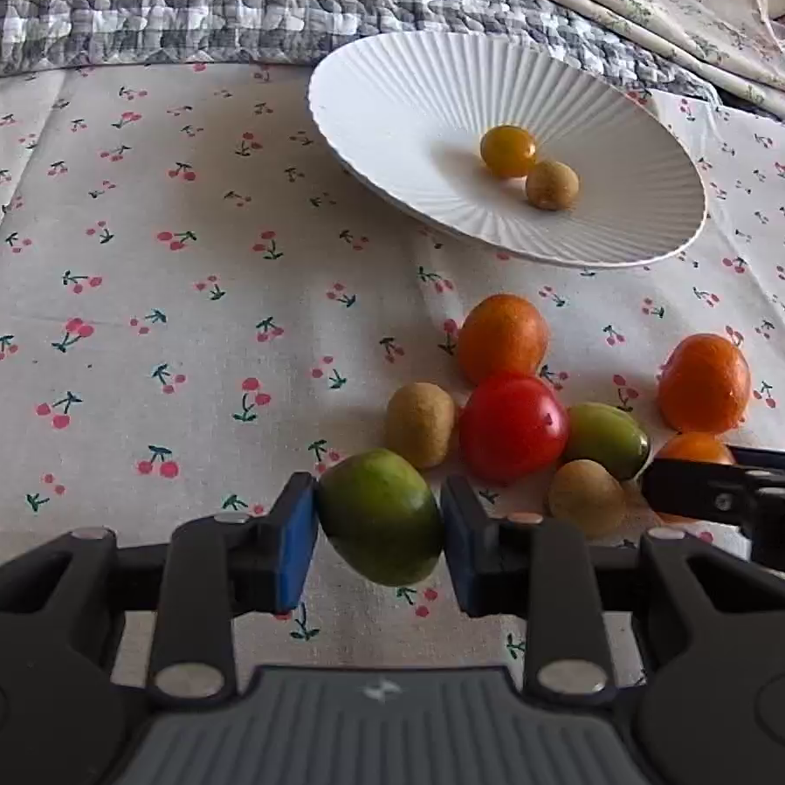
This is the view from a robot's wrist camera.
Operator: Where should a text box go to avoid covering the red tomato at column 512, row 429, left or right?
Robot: left
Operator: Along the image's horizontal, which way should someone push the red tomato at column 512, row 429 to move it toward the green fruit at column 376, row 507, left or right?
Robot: left
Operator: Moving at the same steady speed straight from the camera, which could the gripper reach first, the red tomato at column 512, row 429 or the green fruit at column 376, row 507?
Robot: the green fruit
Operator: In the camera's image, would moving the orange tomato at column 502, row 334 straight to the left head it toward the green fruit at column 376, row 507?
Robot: yes
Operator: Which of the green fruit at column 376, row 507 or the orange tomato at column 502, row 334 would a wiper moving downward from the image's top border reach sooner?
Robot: the orange tomato
